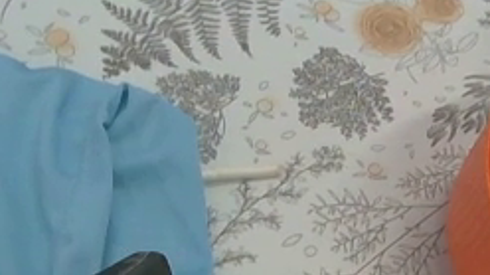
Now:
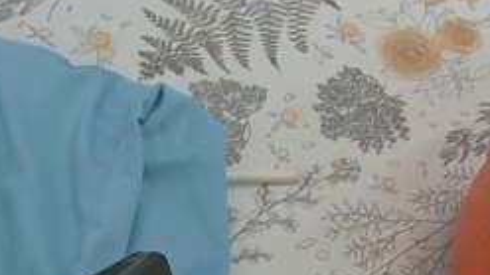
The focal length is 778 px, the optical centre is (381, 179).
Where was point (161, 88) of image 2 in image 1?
[125, 87]
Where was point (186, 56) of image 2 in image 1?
[152, 49]
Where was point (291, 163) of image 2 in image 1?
[270, 155]
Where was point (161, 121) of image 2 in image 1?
[128, 123]
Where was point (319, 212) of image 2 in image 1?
[303, 206]
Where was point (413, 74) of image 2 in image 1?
[394, 50]
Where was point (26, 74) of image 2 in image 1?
out of view
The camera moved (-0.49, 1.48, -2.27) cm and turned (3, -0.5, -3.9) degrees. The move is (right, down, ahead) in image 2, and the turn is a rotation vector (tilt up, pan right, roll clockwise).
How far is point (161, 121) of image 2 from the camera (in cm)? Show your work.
Match in image 1: (128, 123)
Lens distortion: small
Corrected for the turn = (128, 123) rotated by (-3, 0.5, 3.9) degrees = (139, 147)
Shift in y = 147 - 121 = 26 px
Pixels from centre = 147 - 179 = -32 px
Depth = (focal length · move down - pixels from centre · move ahead) / shift = (778 · 1.48 - (-32) · (-2.27)) / 26 = (1151.44 - 72.64) / 26 = 1078.8 / 26 = 41.5 cm
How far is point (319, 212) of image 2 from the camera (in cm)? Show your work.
Match in image 1: (303, 206)
Lens distortion: small
Corrected for the turn = (303, 206) rotated by (-3, 0.5, 3.9) degrees = (307, 242)
Shift in y = 242 - 212 = 30 px
Pixels from centre = 242 - 179 = 63 px
Depth = (focal length · move down - pixels from centre · move ahead) / shift = (778 · 1.48 - 63 · (-2.27)) / 30 = (1151.44 - (-143.01)) / 30 = 1294.45 / 30 = 43.1 cm
